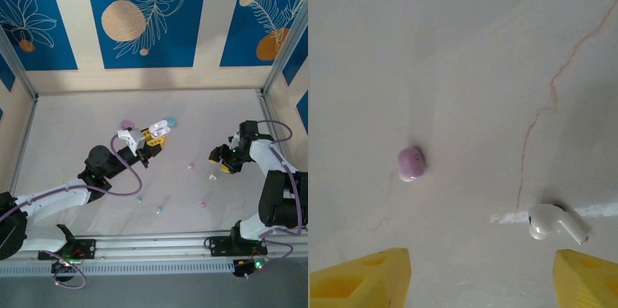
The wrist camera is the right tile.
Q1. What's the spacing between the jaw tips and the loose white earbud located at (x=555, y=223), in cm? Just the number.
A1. 6.5

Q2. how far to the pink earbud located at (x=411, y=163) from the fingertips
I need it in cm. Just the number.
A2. 9.9

